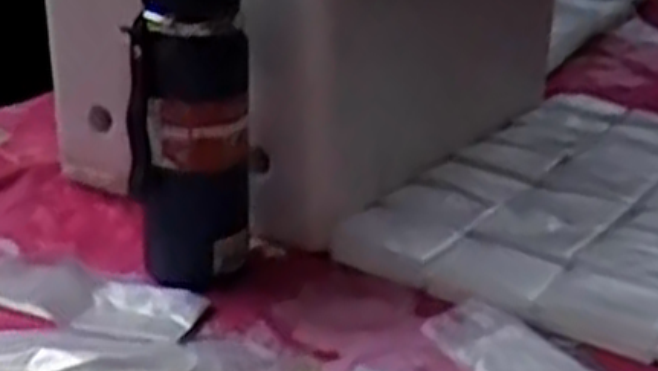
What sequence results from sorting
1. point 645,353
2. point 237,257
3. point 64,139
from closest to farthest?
point 645,353
point 237,257
point 64,139

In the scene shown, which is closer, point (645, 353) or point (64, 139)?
point (645, 353)

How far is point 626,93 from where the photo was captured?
1.150 m

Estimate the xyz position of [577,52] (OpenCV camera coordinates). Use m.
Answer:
(0.290, -0.155, 1.289)

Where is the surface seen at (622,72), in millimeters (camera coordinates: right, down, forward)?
(329, -127, 1241)

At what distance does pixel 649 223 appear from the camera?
85.2cm

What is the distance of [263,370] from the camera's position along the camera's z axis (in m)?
0.714

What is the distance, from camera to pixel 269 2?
0.764 meters

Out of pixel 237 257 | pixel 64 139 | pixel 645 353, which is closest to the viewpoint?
pixel 645 353

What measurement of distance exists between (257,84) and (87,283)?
0.183m

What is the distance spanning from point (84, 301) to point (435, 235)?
0.254m

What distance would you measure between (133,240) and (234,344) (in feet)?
0.593

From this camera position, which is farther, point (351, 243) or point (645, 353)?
point (351, 243)

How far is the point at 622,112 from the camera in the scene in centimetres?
107.5

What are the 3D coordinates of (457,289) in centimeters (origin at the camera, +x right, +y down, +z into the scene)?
(9.0, 7.3, 78.0)

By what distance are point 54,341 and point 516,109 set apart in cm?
50.5

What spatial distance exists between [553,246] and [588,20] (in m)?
0.646

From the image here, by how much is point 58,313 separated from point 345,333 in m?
0.193

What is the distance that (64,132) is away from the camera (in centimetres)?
96.2

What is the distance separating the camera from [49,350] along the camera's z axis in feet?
2.308

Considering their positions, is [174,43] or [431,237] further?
[431,237]

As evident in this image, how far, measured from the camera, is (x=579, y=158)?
97.3 centimetres

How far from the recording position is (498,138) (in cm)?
101.0
